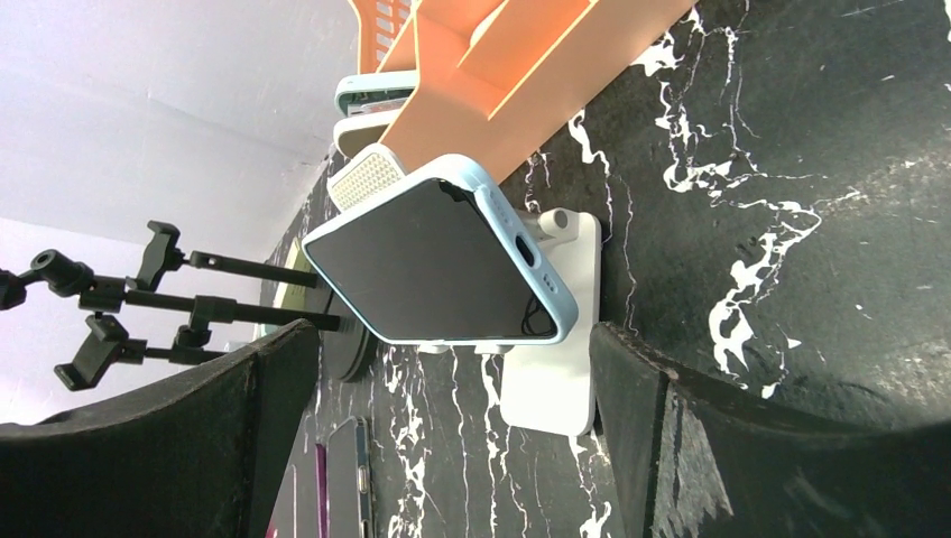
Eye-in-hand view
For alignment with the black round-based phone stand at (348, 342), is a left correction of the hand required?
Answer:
yes
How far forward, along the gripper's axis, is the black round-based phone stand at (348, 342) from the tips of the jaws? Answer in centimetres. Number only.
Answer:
16.4
